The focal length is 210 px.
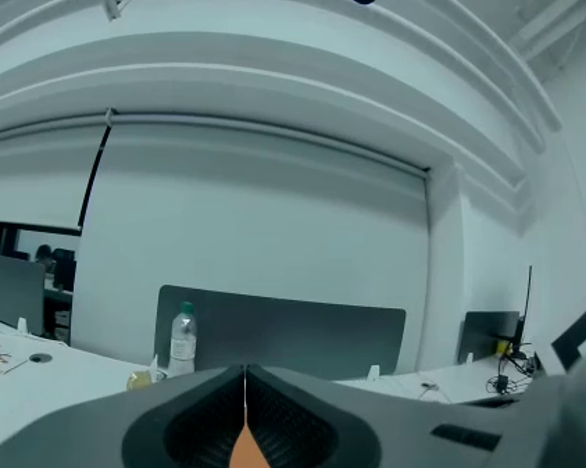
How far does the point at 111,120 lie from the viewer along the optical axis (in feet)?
2.519

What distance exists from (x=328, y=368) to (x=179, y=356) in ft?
1.503

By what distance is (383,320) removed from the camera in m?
0.683

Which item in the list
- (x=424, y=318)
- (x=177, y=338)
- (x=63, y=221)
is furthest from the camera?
(x=424, y=318)

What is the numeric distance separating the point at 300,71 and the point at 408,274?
1.123m

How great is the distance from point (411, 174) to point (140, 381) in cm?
153.4

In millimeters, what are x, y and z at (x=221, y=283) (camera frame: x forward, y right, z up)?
(797, -285, -202)

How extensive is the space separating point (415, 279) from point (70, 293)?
2.306 meters

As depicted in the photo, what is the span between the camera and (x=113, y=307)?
0.638m

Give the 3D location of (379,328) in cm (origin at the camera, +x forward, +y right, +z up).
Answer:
(67.4, 30.6, -30.9)

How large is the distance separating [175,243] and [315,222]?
62.1 cm

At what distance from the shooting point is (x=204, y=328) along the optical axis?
19.97 inches

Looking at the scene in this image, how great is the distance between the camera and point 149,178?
2.604 feet

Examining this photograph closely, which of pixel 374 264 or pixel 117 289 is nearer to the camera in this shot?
pixel 117 289

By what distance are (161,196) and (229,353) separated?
70.5 centimetres

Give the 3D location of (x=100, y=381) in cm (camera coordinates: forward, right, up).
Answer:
(29.5, -45.1, -35.7)

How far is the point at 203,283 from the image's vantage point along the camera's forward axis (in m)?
0.776

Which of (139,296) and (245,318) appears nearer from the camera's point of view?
(245,318)

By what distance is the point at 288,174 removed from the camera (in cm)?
98.6

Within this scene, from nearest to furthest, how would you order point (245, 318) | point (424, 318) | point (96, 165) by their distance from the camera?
point (245, 318) → point (96, 165) → point (424, 318)

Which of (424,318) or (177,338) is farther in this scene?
(424,318)

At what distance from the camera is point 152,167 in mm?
807

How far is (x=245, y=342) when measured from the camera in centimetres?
53.6
